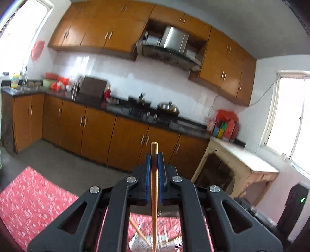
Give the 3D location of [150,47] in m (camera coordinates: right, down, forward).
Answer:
(-0.043, -0.921, 1.191)

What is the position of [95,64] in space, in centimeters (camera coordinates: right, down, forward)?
(-94.0, -97.6, 155.6)

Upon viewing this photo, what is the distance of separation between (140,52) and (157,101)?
0.78 metres

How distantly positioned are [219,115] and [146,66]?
1445 millimetres

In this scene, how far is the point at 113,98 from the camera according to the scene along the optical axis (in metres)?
1.66

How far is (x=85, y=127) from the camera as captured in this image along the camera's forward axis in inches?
48.13

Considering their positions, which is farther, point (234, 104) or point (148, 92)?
point (234, 104)

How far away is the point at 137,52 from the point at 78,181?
1.79 m

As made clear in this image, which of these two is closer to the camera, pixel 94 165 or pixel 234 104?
pixel 94 165

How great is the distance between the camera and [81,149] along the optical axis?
129.5 centimetres

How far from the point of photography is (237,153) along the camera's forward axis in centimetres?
95.8

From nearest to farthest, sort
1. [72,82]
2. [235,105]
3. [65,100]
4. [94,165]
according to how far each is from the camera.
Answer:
[65,100]
[94,165]
[72,82]
[235,105]

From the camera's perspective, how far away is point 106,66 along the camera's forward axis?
5.209 feet

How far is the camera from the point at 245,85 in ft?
4.81

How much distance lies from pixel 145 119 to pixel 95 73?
1.16 metres

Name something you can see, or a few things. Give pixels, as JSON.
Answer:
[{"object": "chopstick", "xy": [154, 194]}, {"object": "basket", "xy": [170, 242]}]

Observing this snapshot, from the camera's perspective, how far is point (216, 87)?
1.48 m

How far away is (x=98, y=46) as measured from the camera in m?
1.17
